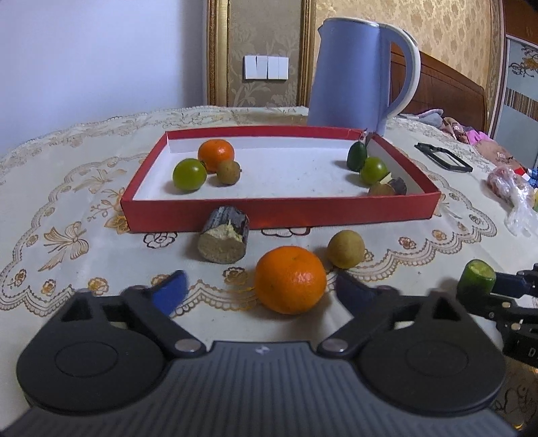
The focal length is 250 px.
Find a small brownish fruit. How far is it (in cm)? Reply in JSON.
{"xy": [345, 249], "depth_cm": 17.0}
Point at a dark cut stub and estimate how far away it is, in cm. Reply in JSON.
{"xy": [224, 239], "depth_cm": 16.9}
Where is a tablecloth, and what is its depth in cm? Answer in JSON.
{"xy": [67, 208], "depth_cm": 23.0}
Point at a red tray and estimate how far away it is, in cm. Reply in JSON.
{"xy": [279, 212], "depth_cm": 20.7}
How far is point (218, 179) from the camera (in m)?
0.284
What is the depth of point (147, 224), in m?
0.200
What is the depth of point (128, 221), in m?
0.197
